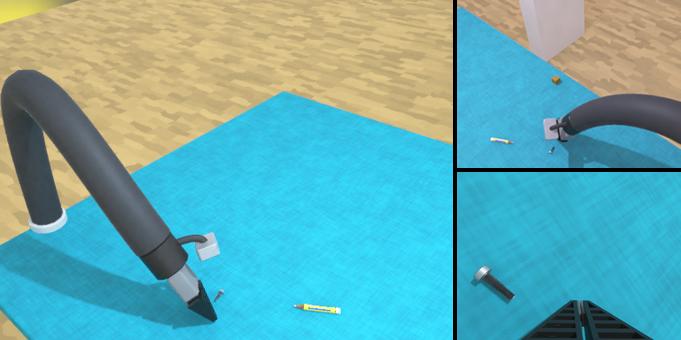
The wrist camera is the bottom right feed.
Prompt: In three-dimensional space, how far apart are the spot at pixel (677, 290) and the bolt near (492, 281) (centimeters)?
Response: 17.1

Prompt: How far is the spot at pixel (614, 182) located from the spot at pixel (609, 224) (centimeters)?
Response: 5.0

Prompt: Of the two, the bolt near (492, 281) and the spot at pixel (656, 277), which is closest to the camera?
Response: bolt near (492, 281)

Prompt: Tell which is farther away: the spot at pixel (528, 217) or the spot at pixel (572, 332).
Response: spot at pixel (528, 217)

Prompt: Camera-to-spot at pixel (677, 290) range (centimeters)?
Response: 17.1

